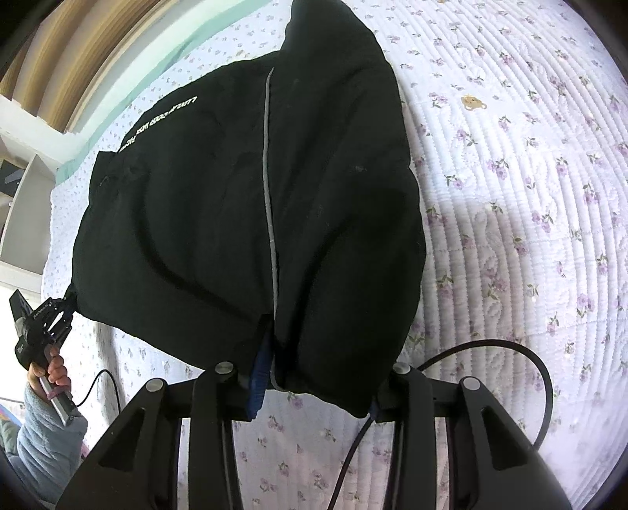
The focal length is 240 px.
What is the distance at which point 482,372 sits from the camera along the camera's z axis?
0.11 metres

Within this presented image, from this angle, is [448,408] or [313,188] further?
[313,188]

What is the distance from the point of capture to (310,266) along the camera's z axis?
0.11m

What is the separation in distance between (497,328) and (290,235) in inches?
5.58

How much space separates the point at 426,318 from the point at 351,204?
8.7 cm

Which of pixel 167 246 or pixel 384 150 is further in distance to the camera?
pixel 167 246

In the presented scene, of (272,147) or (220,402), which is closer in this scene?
(220,402)

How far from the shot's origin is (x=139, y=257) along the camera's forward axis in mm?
169

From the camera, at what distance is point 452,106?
152 millimetres

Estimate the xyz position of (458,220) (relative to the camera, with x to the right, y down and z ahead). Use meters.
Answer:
(0.096, -0.027, 0.138)

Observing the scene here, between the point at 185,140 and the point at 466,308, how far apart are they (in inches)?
10.11

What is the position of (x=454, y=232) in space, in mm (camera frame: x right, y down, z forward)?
(92, -19, 138)

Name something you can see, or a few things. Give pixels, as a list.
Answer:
- black cable (547, 386)
- pale quilt (530, 196)
- white shelf (24, 188)

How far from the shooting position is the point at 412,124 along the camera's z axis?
0.538ft

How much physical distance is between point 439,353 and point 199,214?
19.0 centimetres

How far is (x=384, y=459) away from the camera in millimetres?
116

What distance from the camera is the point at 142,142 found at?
20.3 cm

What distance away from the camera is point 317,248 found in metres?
0.11
